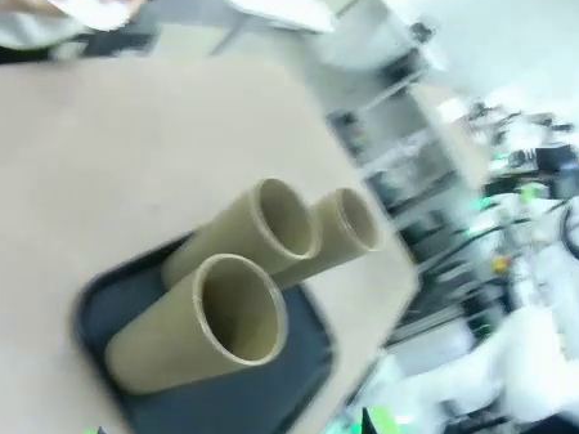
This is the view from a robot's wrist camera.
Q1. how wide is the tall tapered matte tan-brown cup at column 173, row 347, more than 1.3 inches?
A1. Yes.

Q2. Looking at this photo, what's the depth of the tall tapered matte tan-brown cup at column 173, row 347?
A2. 13.3 inches.

